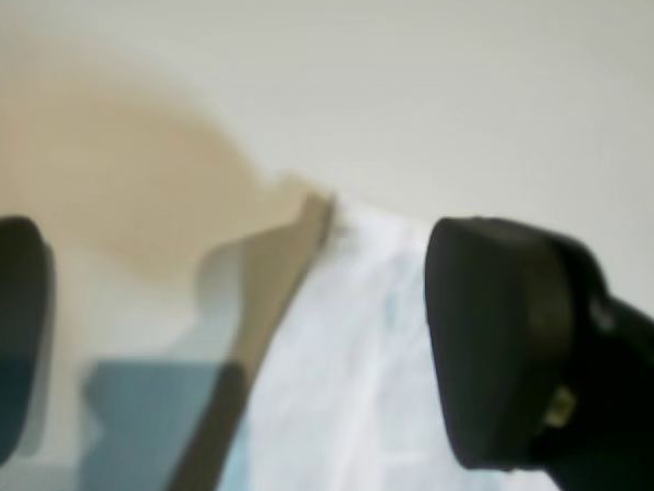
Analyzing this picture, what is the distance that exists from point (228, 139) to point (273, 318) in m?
0.045

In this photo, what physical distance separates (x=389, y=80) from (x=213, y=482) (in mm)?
110

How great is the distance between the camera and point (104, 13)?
0.448ft

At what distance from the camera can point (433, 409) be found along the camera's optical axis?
0.154 meters

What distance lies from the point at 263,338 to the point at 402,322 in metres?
0.036

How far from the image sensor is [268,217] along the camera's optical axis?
0.147m

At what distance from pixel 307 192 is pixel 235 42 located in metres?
0.040

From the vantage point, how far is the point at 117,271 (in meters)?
0.134

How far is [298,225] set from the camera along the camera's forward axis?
14.9cm

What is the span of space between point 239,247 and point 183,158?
0.025 metres

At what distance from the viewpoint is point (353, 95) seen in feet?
0.511

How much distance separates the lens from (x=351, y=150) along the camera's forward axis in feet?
0.508

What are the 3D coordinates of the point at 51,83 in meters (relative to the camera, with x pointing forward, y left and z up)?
(0.132, 0.063, 0.037)

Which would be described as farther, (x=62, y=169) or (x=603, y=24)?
(x=603, y=24)

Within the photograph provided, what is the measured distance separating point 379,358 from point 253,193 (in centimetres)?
5.2

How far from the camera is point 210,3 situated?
5.70 inches

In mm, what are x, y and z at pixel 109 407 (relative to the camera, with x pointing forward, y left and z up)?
(131, 51, -38)

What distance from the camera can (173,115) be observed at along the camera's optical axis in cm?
14.1

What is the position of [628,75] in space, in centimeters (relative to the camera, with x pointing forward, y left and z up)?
(18.3, -8.4, 4.7)
